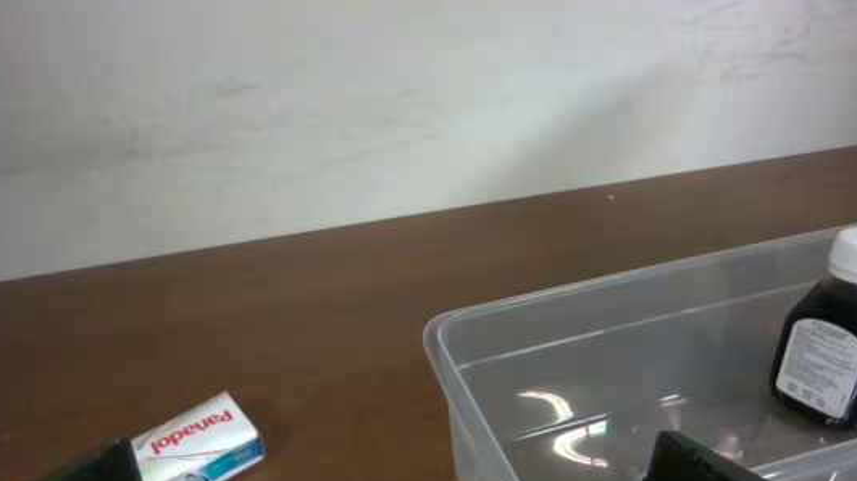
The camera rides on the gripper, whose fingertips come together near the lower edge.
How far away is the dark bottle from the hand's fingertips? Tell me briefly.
approx 29.8 cm
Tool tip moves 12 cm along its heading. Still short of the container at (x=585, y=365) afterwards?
yes
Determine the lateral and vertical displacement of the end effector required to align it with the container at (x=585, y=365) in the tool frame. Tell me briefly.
Move 10.7 cm to the right and 10.5 cm down.
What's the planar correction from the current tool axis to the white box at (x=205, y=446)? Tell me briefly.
Shift 11.0 cm to the left and 14.6 cm down.
